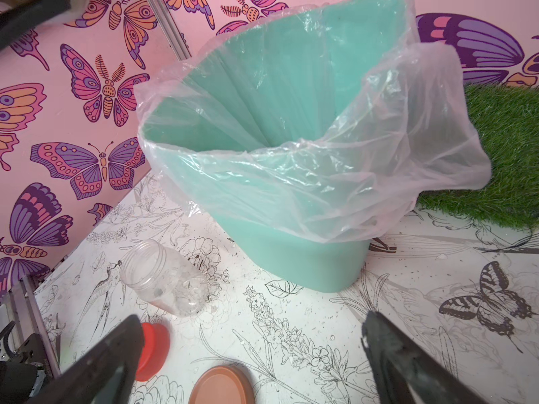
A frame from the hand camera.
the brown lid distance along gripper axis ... 93 mm
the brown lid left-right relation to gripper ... left
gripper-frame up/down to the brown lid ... 235 mm down
